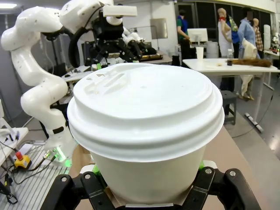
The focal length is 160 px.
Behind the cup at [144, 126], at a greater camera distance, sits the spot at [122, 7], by 24.0cm.
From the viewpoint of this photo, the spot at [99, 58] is 35.4cm away.
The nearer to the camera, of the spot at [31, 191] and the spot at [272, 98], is the spot at [31, 191].
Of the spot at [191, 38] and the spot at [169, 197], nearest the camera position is the spot at [169, 197].
